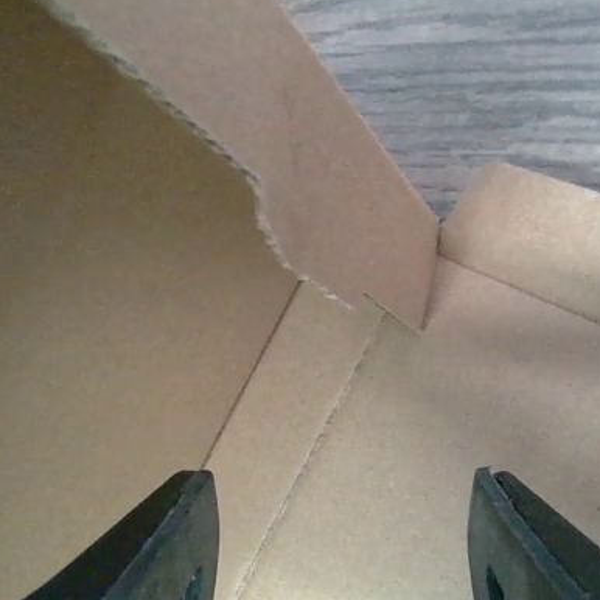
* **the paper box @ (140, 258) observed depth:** 115mm.
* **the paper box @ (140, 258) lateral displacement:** Left by 38mm.
